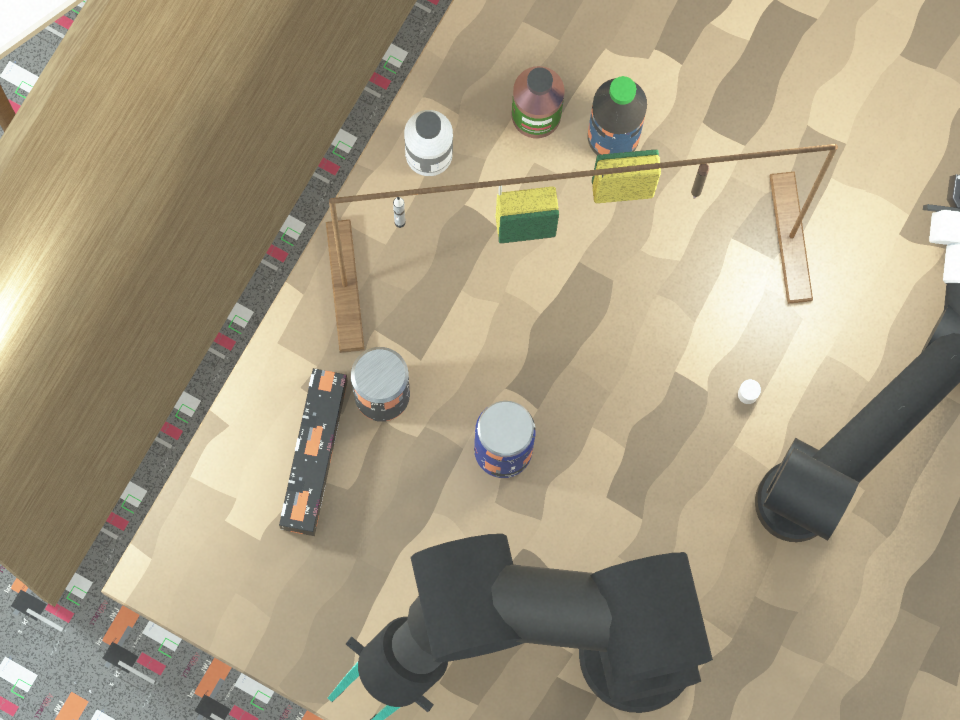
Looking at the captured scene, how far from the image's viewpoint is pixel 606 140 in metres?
3.257

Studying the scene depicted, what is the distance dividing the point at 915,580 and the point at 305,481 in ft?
2.376

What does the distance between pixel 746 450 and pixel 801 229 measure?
0.908 ft

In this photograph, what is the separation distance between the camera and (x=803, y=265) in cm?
329.6

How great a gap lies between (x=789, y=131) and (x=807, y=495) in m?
0.614

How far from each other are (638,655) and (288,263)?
1.604 m

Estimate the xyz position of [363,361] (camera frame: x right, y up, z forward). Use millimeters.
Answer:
(-133, -2, 3153)

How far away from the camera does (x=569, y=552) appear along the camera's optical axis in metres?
3.233

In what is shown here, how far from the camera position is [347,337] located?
3272 mm

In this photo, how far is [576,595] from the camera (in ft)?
9.216

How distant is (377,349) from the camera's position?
10.356 ft

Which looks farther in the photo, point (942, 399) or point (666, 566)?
point (942, 399)

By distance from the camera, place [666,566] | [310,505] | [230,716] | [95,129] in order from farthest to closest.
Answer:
1. [230,716]
2. [310,505]
3. [95,129]
4. [666,566]

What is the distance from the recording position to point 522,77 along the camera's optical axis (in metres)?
3.242

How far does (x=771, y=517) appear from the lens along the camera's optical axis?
3209 millimetres

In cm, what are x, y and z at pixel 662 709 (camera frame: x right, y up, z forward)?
(21.2, -40.6, 319.6)

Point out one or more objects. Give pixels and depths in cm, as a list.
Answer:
- can [380, 384]: 314.8 cm

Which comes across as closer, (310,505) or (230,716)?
(310,505)
